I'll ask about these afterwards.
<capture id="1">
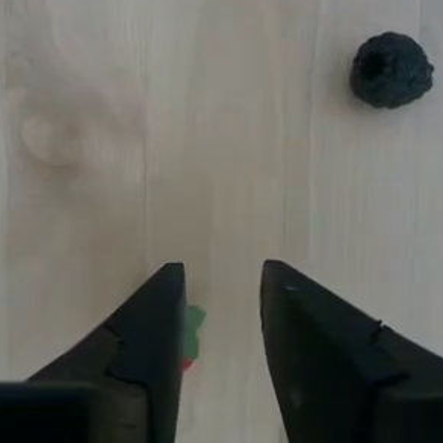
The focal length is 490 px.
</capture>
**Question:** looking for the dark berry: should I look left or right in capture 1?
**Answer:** right

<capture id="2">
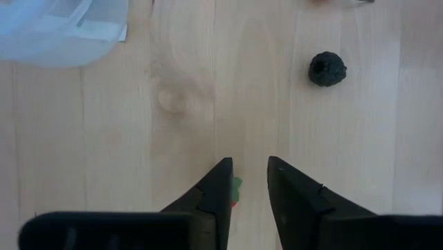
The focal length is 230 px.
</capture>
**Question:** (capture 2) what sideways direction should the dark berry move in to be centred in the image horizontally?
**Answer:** left

